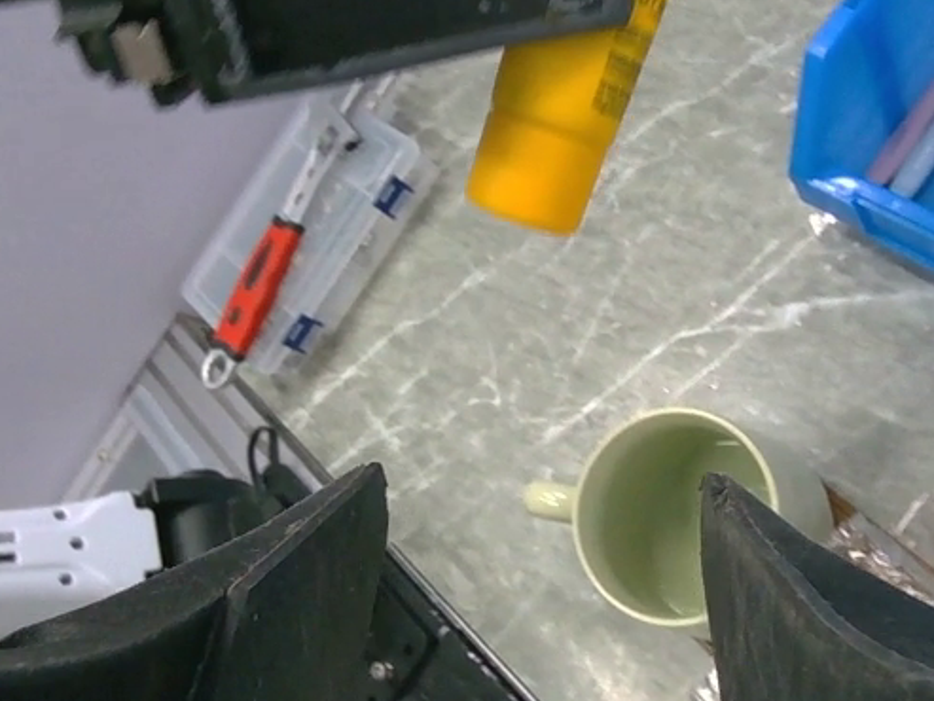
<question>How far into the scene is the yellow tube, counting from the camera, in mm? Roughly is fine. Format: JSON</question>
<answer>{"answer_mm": 176}</answer>
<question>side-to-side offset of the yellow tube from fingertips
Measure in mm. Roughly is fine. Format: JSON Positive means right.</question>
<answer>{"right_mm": 4}</answer>
